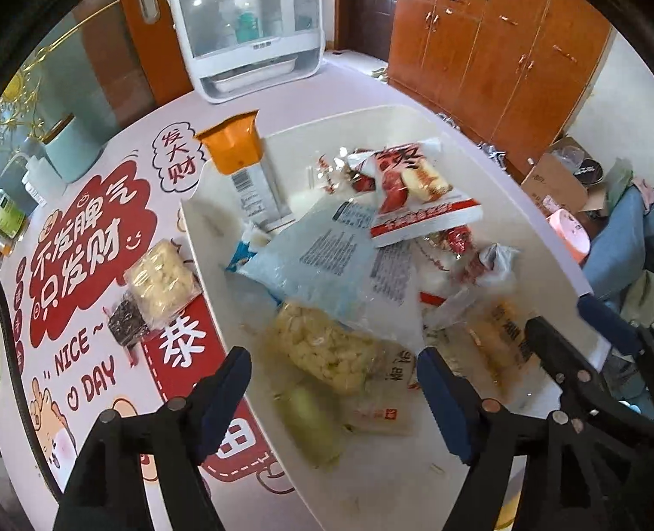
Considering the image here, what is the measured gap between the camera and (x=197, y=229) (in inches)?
7.30

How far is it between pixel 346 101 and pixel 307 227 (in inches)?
12.34

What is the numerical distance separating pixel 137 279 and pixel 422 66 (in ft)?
6.752

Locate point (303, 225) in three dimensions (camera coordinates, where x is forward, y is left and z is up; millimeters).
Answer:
(208, 19, 32)

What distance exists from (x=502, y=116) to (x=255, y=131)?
1682mm

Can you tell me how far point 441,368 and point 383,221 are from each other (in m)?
0.130

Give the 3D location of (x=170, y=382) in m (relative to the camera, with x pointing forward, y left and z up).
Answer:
(0.196, 0.146, -0.106)

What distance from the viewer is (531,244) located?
17.4cm

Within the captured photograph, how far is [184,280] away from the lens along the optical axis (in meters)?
0.216

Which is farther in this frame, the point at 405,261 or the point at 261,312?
the point at 261,312

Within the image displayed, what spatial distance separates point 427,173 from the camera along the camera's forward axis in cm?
18.3

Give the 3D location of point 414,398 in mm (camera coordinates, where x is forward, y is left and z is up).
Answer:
(180, -68, -104)

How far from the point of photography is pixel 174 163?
32.7 centimetres

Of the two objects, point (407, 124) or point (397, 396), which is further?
point (407, 124)

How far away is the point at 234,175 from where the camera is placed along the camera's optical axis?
199 mm

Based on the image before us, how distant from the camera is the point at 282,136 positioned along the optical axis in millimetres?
212

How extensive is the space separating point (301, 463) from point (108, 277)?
0.995ft

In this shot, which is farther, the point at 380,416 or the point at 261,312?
the point at 261,312

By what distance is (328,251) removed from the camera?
0.184 meters

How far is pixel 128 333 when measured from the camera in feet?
0.641

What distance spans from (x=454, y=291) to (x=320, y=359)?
12.5cm
